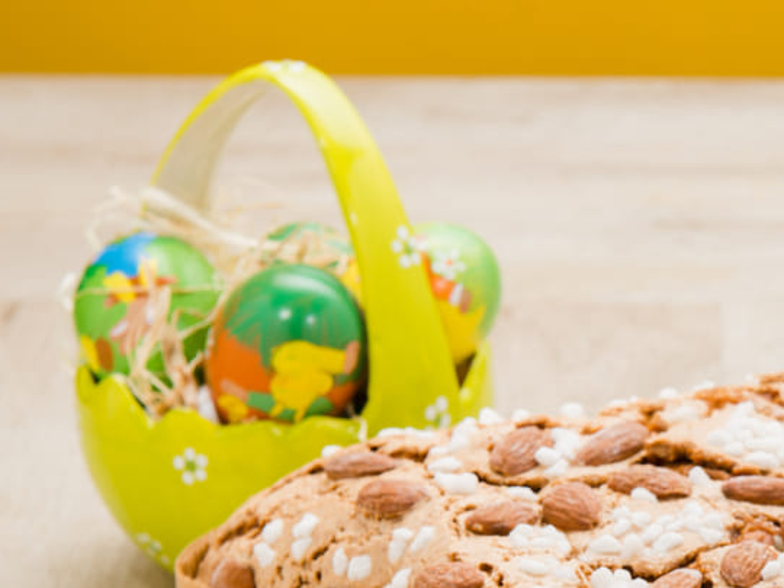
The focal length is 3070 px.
Edge to edge, how wide is the decorated easter egg at 286,347? [centimetres] Format: JSON
Answer: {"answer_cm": 4.1}
How wide is the green plastic easter basket, so I know how far to open the claw? [centimetres] Format: JSON
Answer: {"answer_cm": 11.9}
how far between the decorated easter egg at 286,347 and the green plastic easter basket at 398,315
[centimetres] Format: JSON
Answer: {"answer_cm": 2.9}
